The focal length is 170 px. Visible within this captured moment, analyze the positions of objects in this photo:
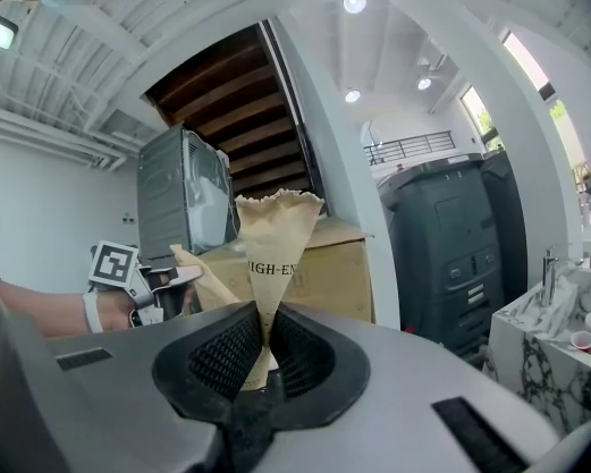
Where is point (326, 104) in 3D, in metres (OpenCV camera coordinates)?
(0.149, -0.565, 0.619)

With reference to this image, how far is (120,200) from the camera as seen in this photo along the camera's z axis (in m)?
1.626

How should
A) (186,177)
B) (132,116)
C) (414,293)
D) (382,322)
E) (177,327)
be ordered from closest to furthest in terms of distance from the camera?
(177,327) < (382,322) < (414,293) < (186,177) < (132,116)

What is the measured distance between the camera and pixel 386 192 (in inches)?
31.49

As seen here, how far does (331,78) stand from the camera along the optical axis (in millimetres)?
607

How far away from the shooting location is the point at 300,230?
3.87 inches

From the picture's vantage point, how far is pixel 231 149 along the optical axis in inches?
65.19

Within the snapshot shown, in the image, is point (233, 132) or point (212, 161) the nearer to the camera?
point (212, 161)

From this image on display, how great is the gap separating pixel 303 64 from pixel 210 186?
0.905 m

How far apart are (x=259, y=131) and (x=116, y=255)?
1837mm

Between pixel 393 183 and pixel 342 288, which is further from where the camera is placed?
pixel 393 183

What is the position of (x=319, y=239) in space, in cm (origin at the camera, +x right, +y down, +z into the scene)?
(6.3, 0.9, 45.5)

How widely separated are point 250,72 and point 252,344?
1905 millimetres

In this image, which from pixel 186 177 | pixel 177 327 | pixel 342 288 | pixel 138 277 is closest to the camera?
pixel 177 327

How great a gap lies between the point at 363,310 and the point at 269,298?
1.289 feet

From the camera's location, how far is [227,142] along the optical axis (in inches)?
64.75

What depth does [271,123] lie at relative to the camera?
5.124ft

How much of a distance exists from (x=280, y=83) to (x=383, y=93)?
2.226 m

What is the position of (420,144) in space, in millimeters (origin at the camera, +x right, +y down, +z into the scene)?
(2367, -1605, 2586)

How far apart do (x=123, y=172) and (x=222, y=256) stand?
105.84 inches

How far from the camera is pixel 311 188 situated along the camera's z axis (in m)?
2.178

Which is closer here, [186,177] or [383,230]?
[383,230]

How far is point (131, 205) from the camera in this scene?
1.775 m
